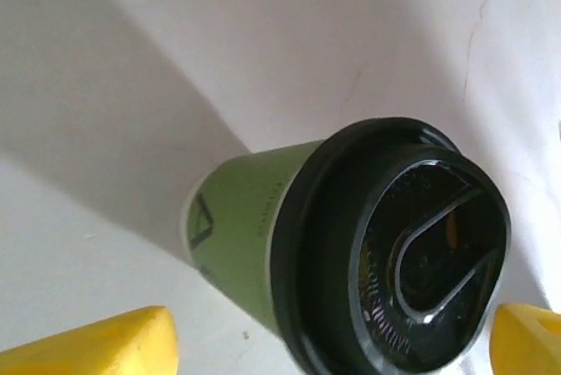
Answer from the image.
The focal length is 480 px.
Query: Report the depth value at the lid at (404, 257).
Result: About 5.4 inches
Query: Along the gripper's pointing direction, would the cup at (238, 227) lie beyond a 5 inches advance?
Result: No
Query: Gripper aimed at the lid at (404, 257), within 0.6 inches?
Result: No
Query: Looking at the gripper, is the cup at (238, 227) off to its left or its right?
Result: Left
